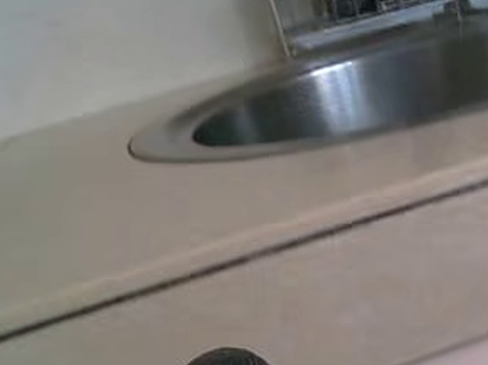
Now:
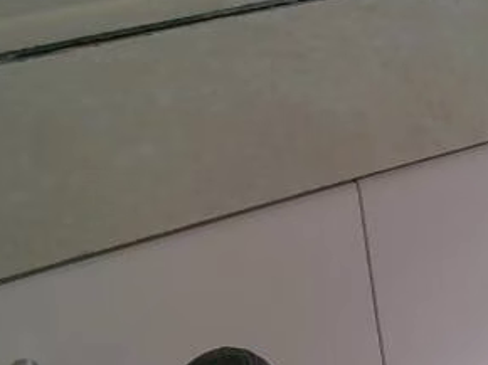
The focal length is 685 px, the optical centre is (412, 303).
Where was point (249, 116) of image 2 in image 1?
[443, 278]
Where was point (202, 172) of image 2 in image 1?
[405, 324]
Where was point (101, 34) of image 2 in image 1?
[334, 227]
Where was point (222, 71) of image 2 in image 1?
[423, 245]
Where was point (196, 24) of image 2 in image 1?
[404, 212]
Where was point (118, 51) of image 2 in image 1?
[346, 239]
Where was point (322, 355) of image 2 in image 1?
out of view
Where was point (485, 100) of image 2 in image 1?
out of view
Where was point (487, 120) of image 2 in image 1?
out of view
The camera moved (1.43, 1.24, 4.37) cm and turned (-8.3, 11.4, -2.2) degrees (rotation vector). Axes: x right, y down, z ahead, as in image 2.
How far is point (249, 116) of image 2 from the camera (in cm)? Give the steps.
Same point in image 1: (443, 278)
Lens distortion: small
With the camera's turn undone = (443, 278) rotated by (8.3, -11.4, 2.2) degrees = (308, 175)
Disparity in x = 308 - 249 = 59 px
Pixels from centre = 308 - 412 = -104 px
Depth = (focal length · move right - pixels from centre · move ahead) / disparity = (685 · 1.43 - (-104) · 4.37) / 59 = (979.55 - (-454.48)) / 59 = 1434.03 / 59 = 24.3 cm
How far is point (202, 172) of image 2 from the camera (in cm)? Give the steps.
Same point in image 1: (405, 324)
Lens distortion: small
With the camera's turn undone = (405, 324) rotated by (8.3, -11.4, 2.2) degrees = (267, 220)
Disparity in x = 267 - 202 = 65 px
Pixels from centre = 267 - 412 = -145 px
Depth = (focal length · move right - pixels from centre · move ahead) / disparity = (685 · 1.43 - (-145) · 4.37) / 65 = (979.55 - (-633.65)) / 65 = 1613.2 / 65 = 24.8 cm
